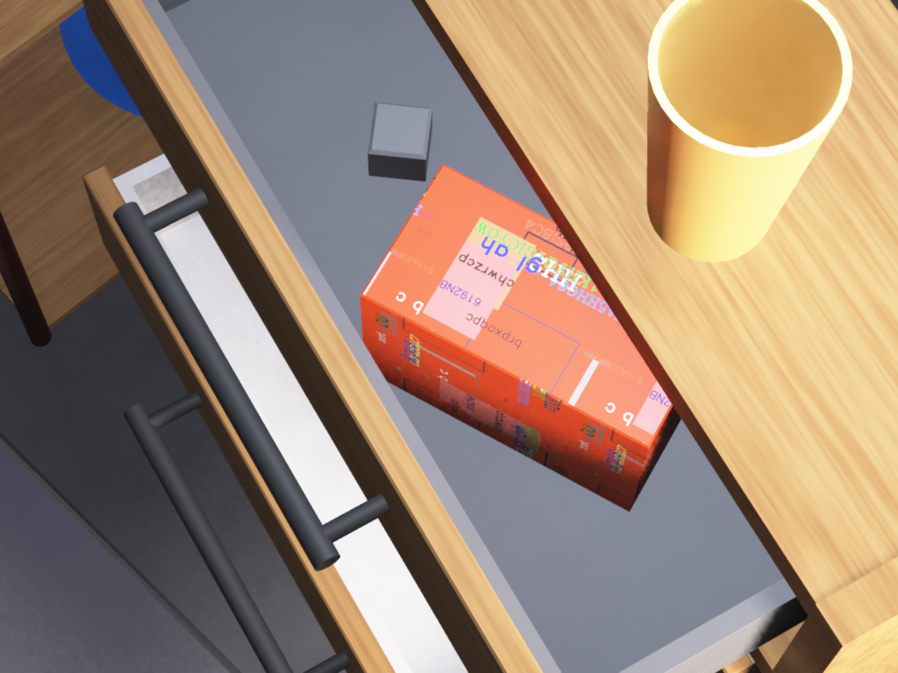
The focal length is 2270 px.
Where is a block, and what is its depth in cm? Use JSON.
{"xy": [400, 141], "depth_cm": 92.6}
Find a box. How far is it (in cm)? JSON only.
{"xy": [515, 339], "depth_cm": 83.5}
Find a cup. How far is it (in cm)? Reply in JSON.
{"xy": [740, 102], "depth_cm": 80.6}
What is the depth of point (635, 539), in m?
0.892
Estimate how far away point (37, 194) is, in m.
1.409
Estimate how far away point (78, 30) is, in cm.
143.3
